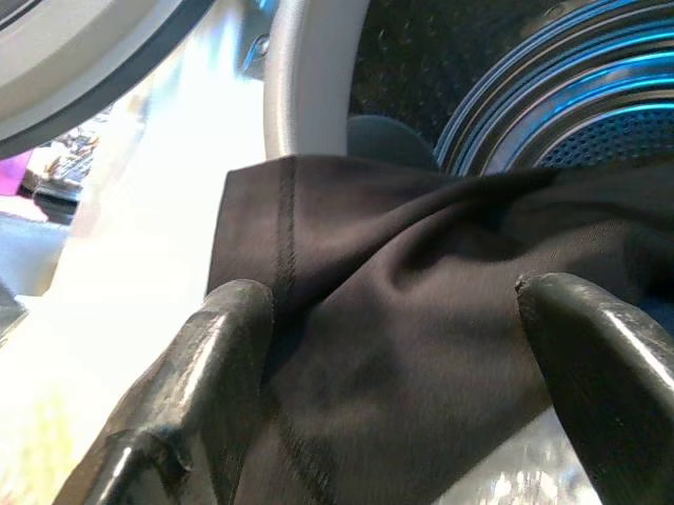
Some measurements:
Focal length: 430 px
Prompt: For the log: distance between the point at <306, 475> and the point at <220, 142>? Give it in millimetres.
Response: about 166 mm

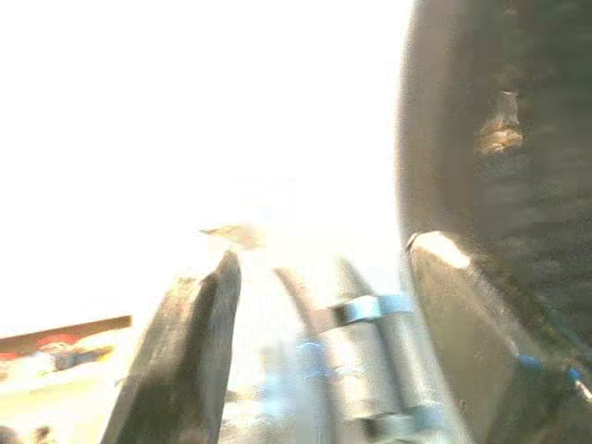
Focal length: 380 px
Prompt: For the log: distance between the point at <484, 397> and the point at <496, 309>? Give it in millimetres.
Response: about 18 mm

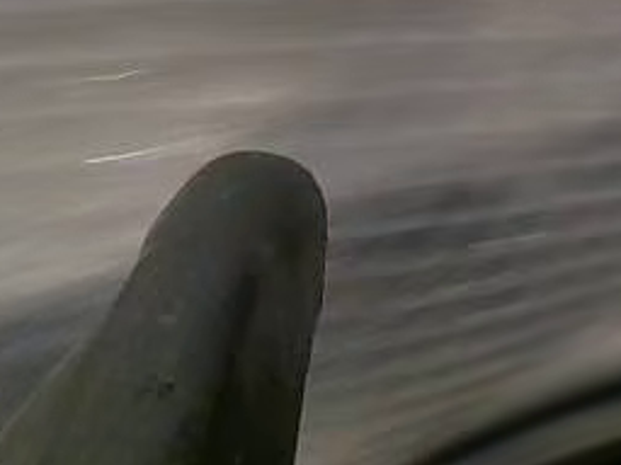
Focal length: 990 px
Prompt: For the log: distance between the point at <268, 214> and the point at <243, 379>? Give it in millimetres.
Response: about 18 mm

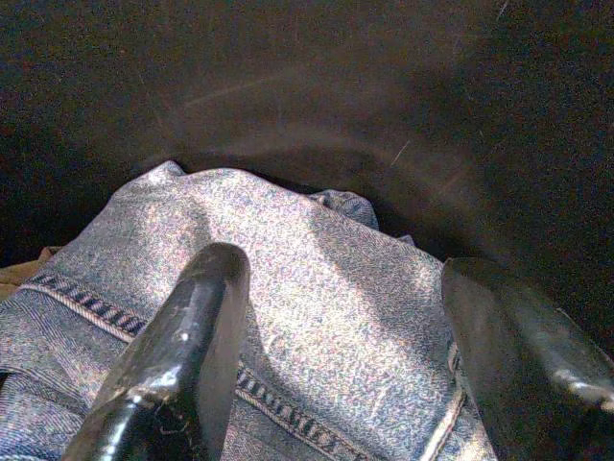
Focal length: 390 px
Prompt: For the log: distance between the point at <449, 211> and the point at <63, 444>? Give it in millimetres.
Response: about 164 mm

